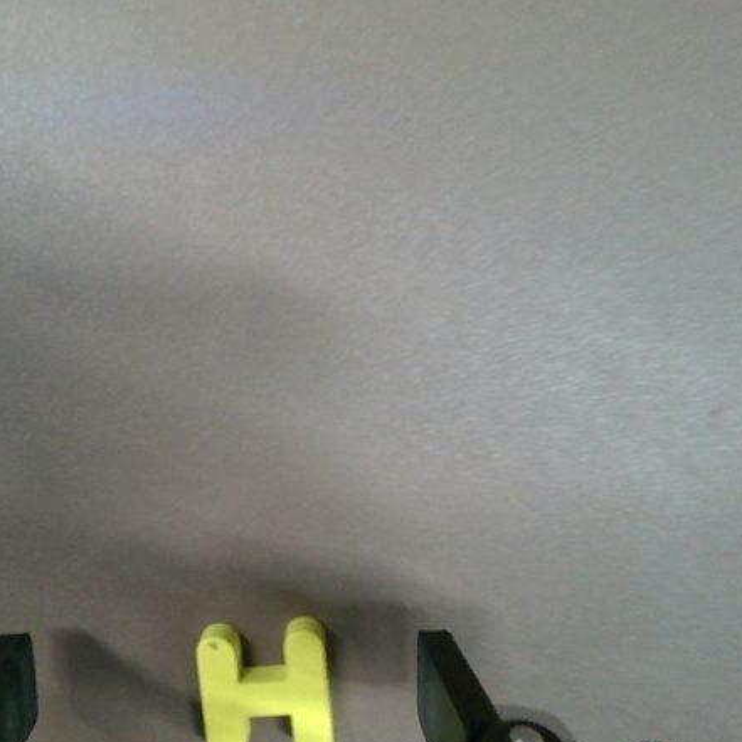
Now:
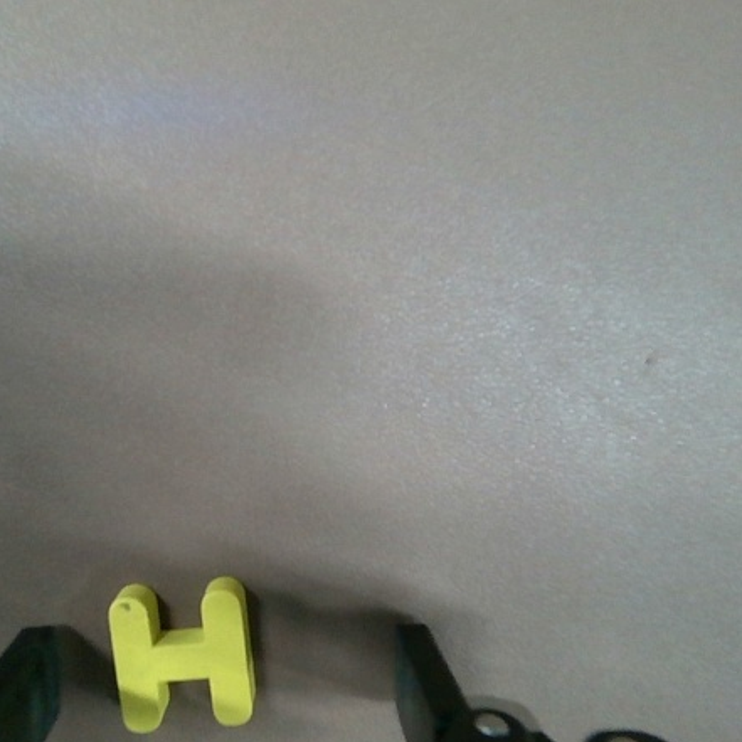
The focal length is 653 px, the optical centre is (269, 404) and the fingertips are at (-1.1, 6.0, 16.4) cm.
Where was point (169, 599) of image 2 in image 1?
[250, 637]
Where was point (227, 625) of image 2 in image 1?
[309, 664]
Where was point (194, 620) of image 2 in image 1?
[276, 657]
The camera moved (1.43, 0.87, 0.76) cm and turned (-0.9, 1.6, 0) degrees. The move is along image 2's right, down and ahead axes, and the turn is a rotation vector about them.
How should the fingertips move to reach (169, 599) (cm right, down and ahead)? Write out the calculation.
Match in image 1: (250, 637)
Lens distortion: small
Corrected for the turn = (250, 637) rotated by (0.9, -1.6, 0) degrees = (232, 626)
Parallax in x = 232 - 169 = 63 px
Pixels from centre = 232 - 269 = -37 px
Depth = (focal length × move right - pixels from centre × move ahead) / parallax = (653 × 1.43 - (-37) × 0.76) / 63 = (933.79 - (-28.12)) / 63 = 961.91 / 63 = 15.3 cm
Right of the camera = (x - centre x) × depth / focal length = (169 - 269) × 15.3 / 653 = -2.3 cm
Down from the camera = (y - centre y) × depth / focal length = (599 - 404) × 15.3 / 653 = 4.6 cm
From the fingertips = (right, down, depth) - fingertips = (-2.3, 4.6, 15.3) - (-1.1, 6.0, 16.4) = (-1.2, -1.4, -1.1) cm
Between the fingers? maybe
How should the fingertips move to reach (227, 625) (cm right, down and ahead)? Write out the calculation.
Match in image 1: (309, 664)
Lens distortion: small
Corrected for the turn = (309, 664) rotated by (0.9, -1.6, 0) degrees = (291, 652)
Parallax in x = 291 - 227 = 64 px
Pixels from centre = 291 - 269 = 22 px
Depth = (focal length × move right - pixels from centre × move ahead) / parallax = (653 × 1.43 - 22 × 0.76) / 64 = (933.79 - 16.72) / 64 = 917.07 / 64 = 14.3 cm
Right of the camera = (x - centre x) × depth / focal length = (227 - 269) × 14.3 / 653 = -0.9 cm
Down from the camera = (y - centre y) × depth / focal length = (625 - 404) × 14.3 / 653 = 4.8 cm
From the fingertips = (right, down, depth) - fingertips = (-0.9, 4.8, 14.3) - (-1.1, 6.0, 16.4) = (0.2, -1.2, -2.1) cm
Between the fingers? maybe
